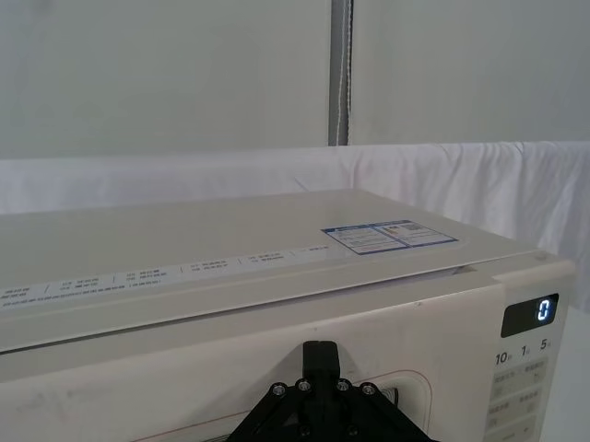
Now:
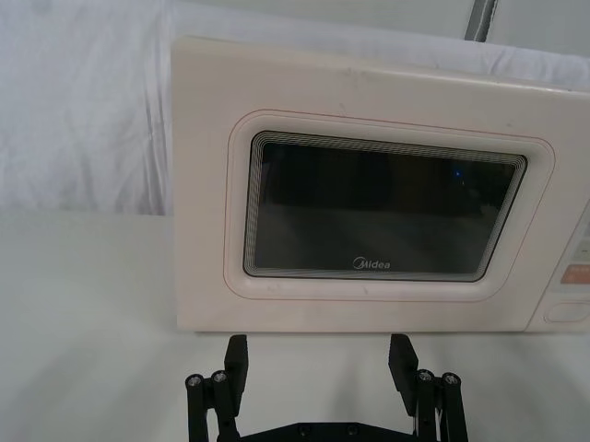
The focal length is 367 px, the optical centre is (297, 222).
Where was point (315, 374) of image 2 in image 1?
out of view
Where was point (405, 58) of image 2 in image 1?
[256, 179]
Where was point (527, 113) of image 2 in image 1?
[368, 344]
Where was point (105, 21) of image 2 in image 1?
out of view
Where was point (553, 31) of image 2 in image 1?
[408, 112]
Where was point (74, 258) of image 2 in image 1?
out of view
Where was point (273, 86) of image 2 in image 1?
out of view
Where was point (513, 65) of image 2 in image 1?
[375, 165]
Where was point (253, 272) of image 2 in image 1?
out of view
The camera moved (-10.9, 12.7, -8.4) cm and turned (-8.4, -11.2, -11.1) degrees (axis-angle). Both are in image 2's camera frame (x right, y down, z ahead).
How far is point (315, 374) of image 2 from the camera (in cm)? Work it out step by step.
Match in image 1: out of view, so can't triangulate
Depth ≈ 31.3 cm
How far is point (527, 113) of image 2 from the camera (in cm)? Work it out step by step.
Match in image 1: (368, 344)
Lens distortion: small
Corrected for the turn = (368, 344) rotated by (8.4, 11.2, 11.1) degrees = (421, 310)
Parallax in y = 310 − 113 = 197 px
Pixels from centre = 310 − 222 = 88 px
Depth = (focal length × move down − pixels from centre × move ahead) ÷ parallax = (367 × 12.7 − 88 × (-8.4)) ÷ 197 = (4660.9 − (-739.2)) ÷ 197 = 5400.1 ÷ 197 = 27.4 cm
